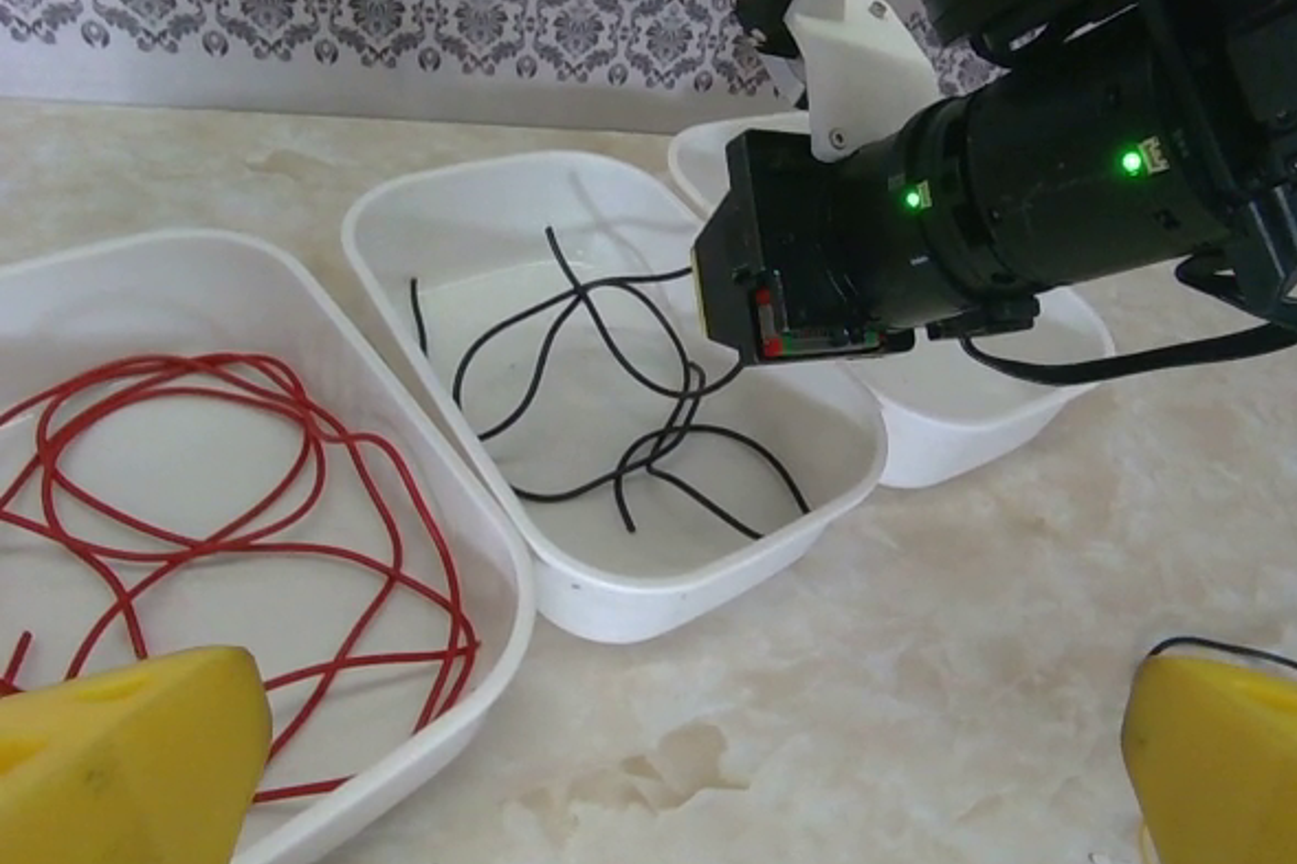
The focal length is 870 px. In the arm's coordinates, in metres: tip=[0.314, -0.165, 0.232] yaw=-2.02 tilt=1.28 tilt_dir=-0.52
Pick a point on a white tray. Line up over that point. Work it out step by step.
White tray: at (183, 462)
Spot straight below the gripper: below the picture
Error right in the picture ≈ -0.160 m
Error up in the picture ≈ 0.182 m
Picture right, in the arm's axes = (cos(yaw), sin(yaw)) = (cos(-2.02), sin(-2.02)) = (-0.434, -0.901)
Picture up, in the arm's axes = (-sin(yaw), cos(yaw)) = (0.901, -0.434)
Move = error right × picture right + error up × picture up = -0.160 × (-0.434, -0.901) + 0.182 × (0.901, -0.434) = (0.233, 0.065) m
Target = tip + move = (0.314, -0.165) + (0.233, 0.065) = (0.547, -0.100) m
Length of the move = √(0.233² + 0.065²) = 0.242 m
Lined up before moving (within 0.02 m)? 0.242 ≥ 0.02, so no
